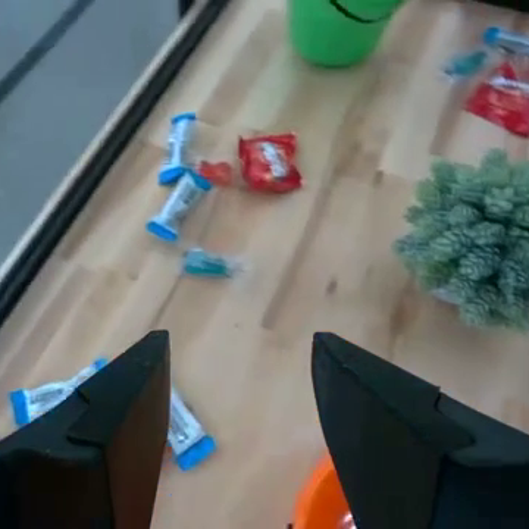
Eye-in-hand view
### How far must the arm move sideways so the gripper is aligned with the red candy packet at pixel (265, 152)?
Roughly 2.4 in right.

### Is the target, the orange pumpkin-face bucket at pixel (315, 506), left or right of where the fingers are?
The answer is right.

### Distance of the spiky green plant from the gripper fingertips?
approx 12.7 in

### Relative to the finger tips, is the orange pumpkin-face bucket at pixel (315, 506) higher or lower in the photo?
In the photo, the orange pumpkin-face bucket at pixel (315, 506) appears lower than the finger tips.

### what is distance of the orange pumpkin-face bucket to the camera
Maybe 10.8 in.

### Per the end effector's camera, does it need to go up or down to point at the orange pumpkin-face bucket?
Move the hand down.

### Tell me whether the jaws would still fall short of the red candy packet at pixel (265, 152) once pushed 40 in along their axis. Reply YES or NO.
NO.

